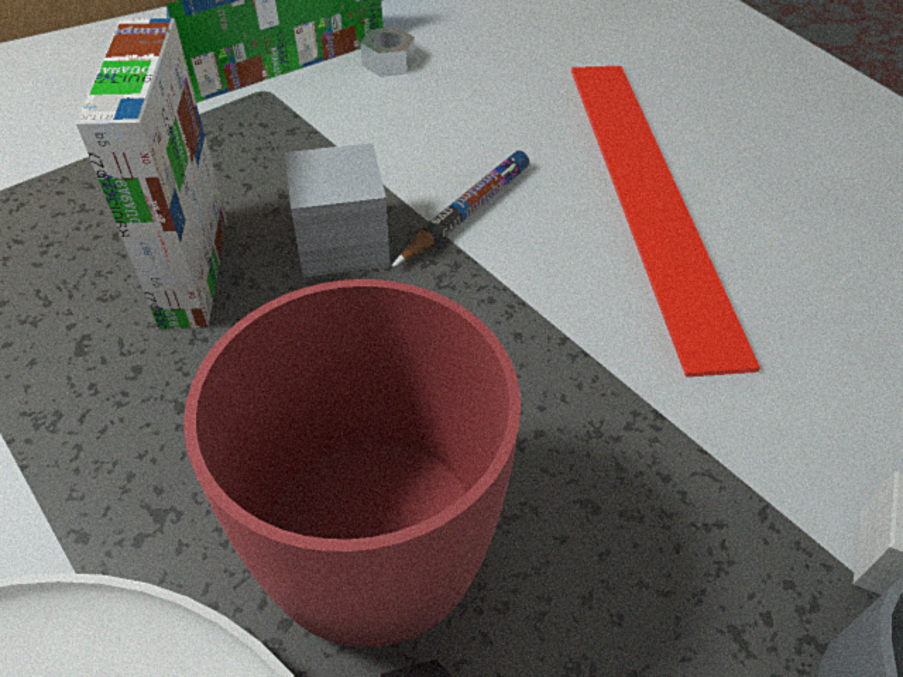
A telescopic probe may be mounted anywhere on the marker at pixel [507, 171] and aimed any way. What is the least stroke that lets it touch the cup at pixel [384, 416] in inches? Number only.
4.0
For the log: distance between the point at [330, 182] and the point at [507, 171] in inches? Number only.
4.4
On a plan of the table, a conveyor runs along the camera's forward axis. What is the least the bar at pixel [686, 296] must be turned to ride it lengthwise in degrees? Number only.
7
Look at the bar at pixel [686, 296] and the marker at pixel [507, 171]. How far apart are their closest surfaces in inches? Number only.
1.8
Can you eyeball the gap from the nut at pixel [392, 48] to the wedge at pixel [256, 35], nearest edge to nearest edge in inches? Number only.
0.3
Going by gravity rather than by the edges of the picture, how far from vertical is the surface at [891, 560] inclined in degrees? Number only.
0
